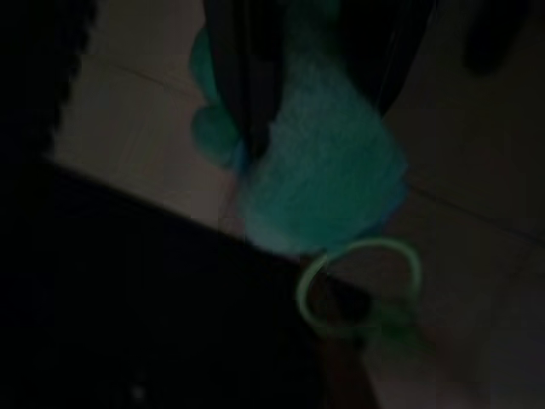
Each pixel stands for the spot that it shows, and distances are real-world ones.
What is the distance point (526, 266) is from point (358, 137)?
0.821 meters

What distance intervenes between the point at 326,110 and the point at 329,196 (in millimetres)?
21

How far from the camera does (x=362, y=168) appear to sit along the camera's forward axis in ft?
0.258

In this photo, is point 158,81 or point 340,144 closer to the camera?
point 340,144

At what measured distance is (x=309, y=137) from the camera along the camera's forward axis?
0.075 meters

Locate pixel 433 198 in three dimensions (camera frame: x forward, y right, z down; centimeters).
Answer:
(68.8, 32.1, -2.3)

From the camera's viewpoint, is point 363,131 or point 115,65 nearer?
point 363,131

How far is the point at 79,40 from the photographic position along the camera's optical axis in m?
0.634

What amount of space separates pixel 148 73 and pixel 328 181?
0.683 m

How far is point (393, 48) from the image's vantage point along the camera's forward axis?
0.073m

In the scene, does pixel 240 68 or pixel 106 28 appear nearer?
pixel 240 68

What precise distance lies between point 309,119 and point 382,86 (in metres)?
0.021

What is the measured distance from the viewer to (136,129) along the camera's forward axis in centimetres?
68.1

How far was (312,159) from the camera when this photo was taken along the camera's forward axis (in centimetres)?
7.6

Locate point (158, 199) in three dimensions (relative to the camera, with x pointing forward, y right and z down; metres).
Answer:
(0.709, -0.244, -0.021)

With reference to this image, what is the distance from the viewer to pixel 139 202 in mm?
714

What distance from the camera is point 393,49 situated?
0.073 meters

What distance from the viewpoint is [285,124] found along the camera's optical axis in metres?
0.075

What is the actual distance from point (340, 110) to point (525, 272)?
83.2cm

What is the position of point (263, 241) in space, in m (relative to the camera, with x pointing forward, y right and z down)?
(0.096, -0.003, 0.009)
